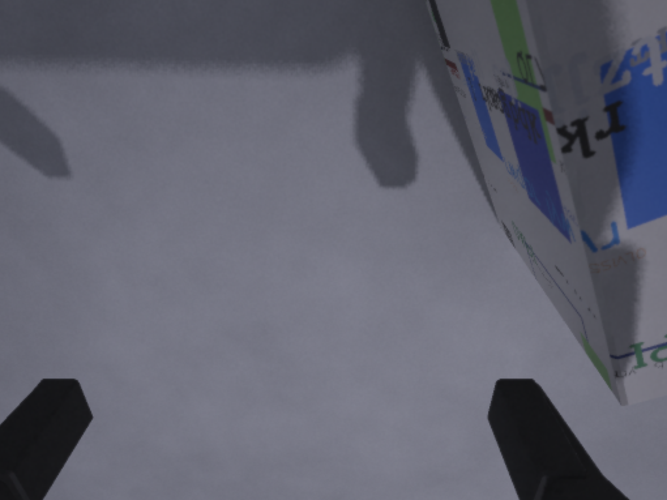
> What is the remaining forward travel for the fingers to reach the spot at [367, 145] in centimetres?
6.0 cm
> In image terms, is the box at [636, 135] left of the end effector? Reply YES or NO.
NO
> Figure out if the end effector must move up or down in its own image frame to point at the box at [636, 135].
Up
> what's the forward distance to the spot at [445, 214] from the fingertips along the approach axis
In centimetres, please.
6.0 cm
